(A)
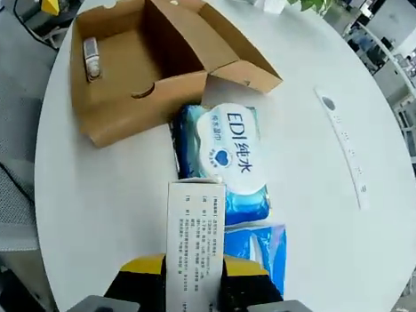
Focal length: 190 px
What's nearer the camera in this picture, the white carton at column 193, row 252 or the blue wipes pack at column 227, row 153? From the camera's viewpoint, the closer of the white carton at column 193, row 252 and the blue wipes pack at column 227, row 153 is the white carton.
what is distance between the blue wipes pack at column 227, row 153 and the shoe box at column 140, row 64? The Euclidean distance from the blue wipes pack at column 227, row 153 to the shoe box at column 140, row 64 measures 23.7 centimetres.
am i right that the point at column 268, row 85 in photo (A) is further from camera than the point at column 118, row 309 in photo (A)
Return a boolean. true
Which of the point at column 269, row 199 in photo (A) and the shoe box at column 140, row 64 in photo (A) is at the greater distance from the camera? Between the point at column 269, row 199 in photo (A) and the shoe box at column 140, row 64 in photo (A), the more distant from the lens is the shoe box at column 140, row 64 in photo (A).
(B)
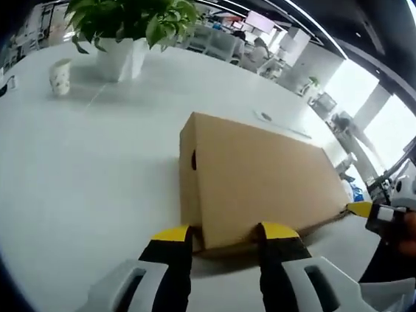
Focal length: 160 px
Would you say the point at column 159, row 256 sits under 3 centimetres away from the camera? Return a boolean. false
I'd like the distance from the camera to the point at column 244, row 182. The scene depth at the point at column 244, row 182 is 13.9 centimetres.
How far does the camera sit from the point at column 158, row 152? The distance from the camera to the point at column 158, row 152 is 24.6 centimetres.
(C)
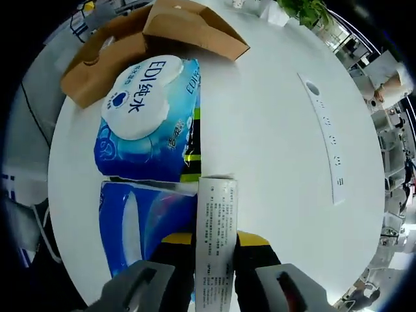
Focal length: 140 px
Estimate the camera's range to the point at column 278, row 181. Measured from the camera, the point at column 278, row 181 is 16.8 centimetres away.
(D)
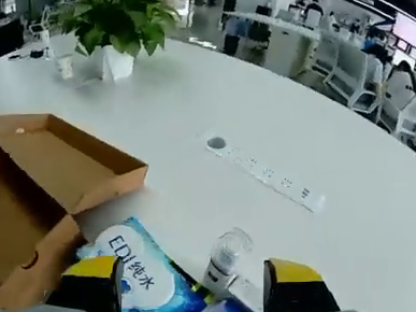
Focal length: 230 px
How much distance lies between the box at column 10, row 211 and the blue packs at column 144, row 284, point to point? Taking depth into account, the box at column 10, row 211 and the blue packs at column 144, row 284 are 28.9 centimetres apart.
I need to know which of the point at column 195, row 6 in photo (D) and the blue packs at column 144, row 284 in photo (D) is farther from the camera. When the point at column 195, row 6 in photo (D) and the blue packs at column 144, row 284 in photo (D) are compared by camera distance, the farther is the point at column 195, row 6 in photo (D).
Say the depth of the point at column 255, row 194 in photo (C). Looking through the camera, the point at column 255, row 194 in photo (C) is about 16.0 centimetres away.
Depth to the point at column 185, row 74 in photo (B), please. Relative to the camera, the point at column 185, row 74 in photo (B) sits at a depth of 49.8 centimetres.
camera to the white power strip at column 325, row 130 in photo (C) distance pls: Along the camera's viewing axis, the white power strip at column 325, row 130 in photo (C) is 19.9 centimetres out.
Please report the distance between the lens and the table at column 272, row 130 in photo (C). The distance from the camera to the table at column 272, row 130 in photo (C) is 17.8 centimetres.
